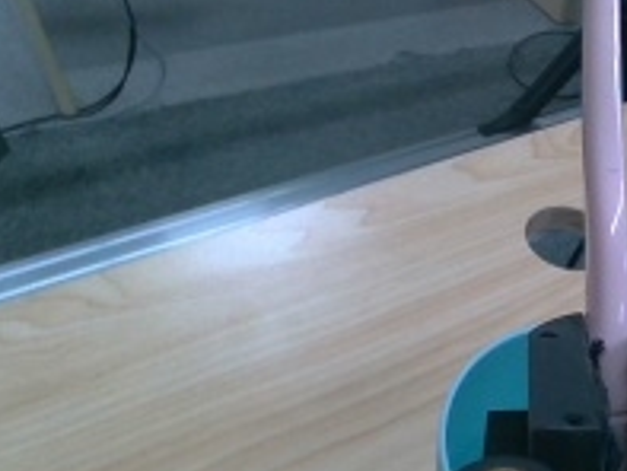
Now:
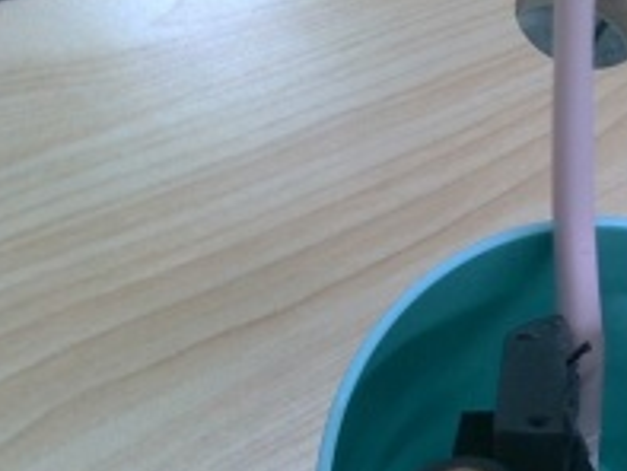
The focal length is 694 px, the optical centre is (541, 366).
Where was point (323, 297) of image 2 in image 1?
[400, 420]
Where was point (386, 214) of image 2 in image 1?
[441, 367]
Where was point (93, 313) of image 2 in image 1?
[254, 430]
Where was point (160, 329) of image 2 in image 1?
[296, 440]
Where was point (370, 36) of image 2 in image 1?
[429, 253]
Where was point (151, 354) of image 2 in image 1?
[290, 456]
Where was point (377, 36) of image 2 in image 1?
[433, 253]
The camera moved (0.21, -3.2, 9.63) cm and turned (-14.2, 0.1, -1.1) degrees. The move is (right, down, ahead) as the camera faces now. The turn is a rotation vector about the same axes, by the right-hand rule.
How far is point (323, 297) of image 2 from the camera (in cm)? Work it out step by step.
In image 1: (400, 420)
Lens distortion: small
Without the rotation = (400, 420) rotated by (14.2, -0.1, 1.1) degrees = (398, 244)
Parallax in x = 398 - 323 = 75 px
Pixels from centre = 398 - 541 = -143 px
Depth = (focal length * move right - pixels from centre * move ahead) / parallax = (694 * 0.21 - (-143) * 9.63) / 75 = (145.74 - (-1377.09)) / 75 = 1522.83 / 75 = 20.3 cm
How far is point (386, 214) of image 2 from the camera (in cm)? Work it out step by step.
In image 1: (441, 367)
Lens distortion: small
Without the rotation = (441, 367) rotated by (14.2, -0.1, 1.1) degrees = (438, 189)
Parallax in x = 438 - 386 = 52 px
Pixels from centre = 438 - 541 = -103 px
Depth = (focal length * move right - pixels from centre * move ahead) / parallax = (694 * 0.21 - (-103) * 9.63) / 52 = (145.74 - (-991.89)) / 52 = 1137.63 / 52 = 21.9 cm
